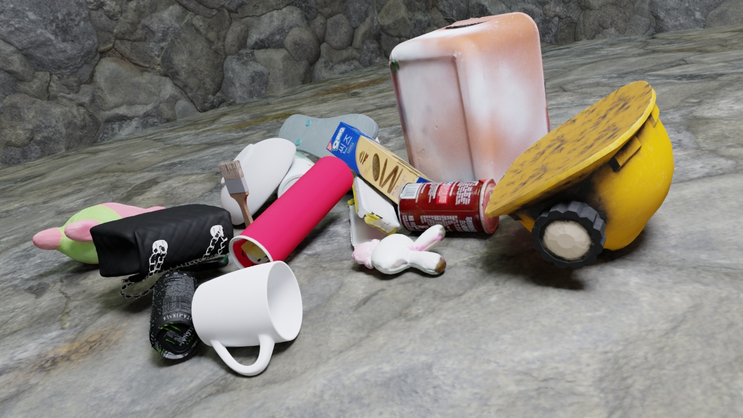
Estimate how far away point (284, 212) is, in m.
0.73
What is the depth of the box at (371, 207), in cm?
81.0
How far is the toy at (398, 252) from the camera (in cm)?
65.4
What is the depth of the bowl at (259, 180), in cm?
93.0
